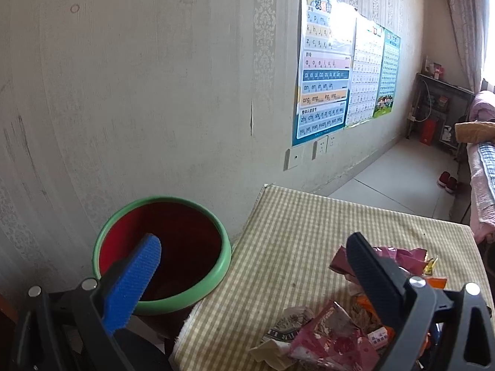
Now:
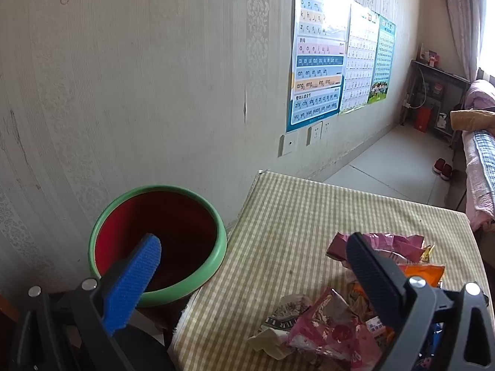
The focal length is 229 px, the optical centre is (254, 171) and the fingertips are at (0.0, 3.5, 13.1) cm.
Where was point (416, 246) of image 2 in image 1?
[419, 259]
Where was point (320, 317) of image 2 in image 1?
[322, 329]
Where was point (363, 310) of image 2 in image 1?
[365, 323]
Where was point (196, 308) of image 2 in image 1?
[199, 318]
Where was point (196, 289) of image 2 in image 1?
[199, 299]
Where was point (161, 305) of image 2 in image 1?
[164, 314]
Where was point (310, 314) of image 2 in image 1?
[312, 326]
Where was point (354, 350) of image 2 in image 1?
[355, 362]
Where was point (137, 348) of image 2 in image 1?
[137, 354]
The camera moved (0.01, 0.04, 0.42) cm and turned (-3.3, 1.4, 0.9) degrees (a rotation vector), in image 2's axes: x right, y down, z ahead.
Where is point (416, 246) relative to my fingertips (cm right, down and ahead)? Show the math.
Match in image 1: (419, 259)
Lens distortion: too large to triangulate
Depth ≈ 23.3 cm
Right of the camera ≈ 21.2 cm
Down from the camera ≈ 9.9 cm
From the fingertips = (right, down, depth) - fingertips = (21.2, 9.9, 23.3) - (0.0, 3.5, 13.1) = (21.2, 6.4, 10.2) cm
Between the fingers? no
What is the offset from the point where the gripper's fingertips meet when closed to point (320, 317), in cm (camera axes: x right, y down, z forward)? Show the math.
Match in image 1: (322, 329)
Lens distortion: too large to triangulate
Depth ≈ 20.1 cm
Right of the camera ≈ 7.1 cm
Down from the camera ≈ 15.7 cm
From the fingertips = (right, down, depth) - fingertips = (7.1, 15.7, 20.1) - (0.0, 3.5, 13.1) = (7.1, 12.2, 7.0) cm
Between the fingers? no
